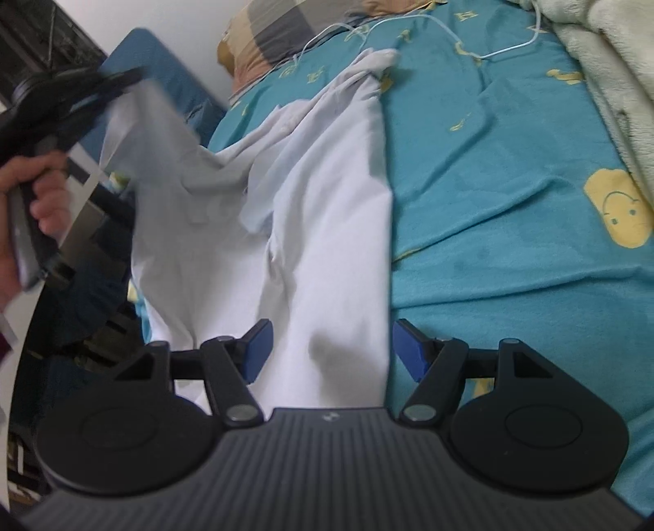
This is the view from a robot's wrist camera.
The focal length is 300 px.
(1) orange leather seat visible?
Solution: Nope
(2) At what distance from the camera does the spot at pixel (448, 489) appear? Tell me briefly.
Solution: The spot at pixel (448, 489) sits about 3.6 cm away.
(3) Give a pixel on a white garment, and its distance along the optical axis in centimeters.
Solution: (327, 228), 23.9 cm
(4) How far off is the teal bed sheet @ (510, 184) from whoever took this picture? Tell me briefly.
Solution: Around 19.8 cm.
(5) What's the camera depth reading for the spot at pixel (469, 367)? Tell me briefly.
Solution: It's roughly 8.4 cm from the lens.
